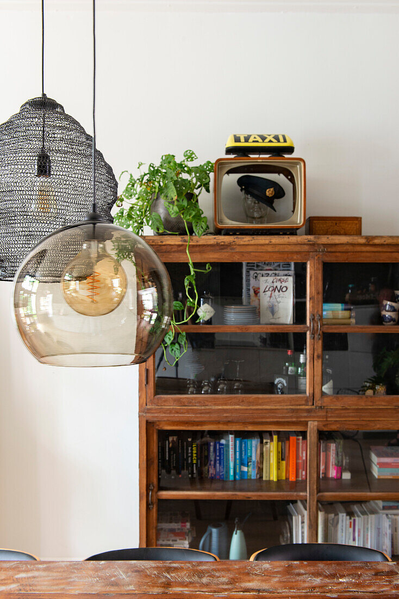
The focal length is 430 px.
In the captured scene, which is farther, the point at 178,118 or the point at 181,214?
the point at 178,118

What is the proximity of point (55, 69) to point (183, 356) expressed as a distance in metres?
1.66

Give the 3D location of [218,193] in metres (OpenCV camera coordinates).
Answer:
(0.09, -0.48, 1.95)

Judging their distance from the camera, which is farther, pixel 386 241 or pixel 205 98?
pixel 205 98

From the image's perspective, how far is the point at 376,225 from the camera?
2.30m

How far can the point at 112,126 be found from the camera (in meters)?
2.29

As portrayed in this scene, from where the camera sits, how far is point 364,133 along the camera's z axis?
2.30m

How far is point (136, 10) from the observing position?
2262mm

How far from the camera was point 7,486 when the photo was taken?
2.30 m

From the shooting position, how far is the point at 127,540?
7.52 feet

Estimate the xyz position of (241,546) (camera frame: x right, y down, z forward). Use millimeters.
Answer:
(198, 1158, 2027)

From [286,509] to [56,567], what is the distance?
3.69 feet

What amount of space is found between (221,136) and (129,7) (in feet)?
2.69

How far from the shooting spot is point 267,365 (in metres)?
2.00

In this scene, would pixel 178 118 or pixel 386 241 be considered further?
pixel 178 118

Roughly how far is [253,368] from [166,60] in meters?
1.66

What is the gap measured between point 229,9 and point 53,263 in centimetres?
220

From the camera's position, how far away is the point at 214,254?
1.94 metres

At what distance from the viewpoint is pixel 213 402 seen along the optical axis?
76.3 inches

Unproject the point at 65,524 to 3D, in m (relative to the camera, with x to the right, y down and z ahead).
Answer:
(-0.71, 1.19, 2.29)

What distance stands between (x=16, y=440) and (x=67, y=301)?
6.52ft
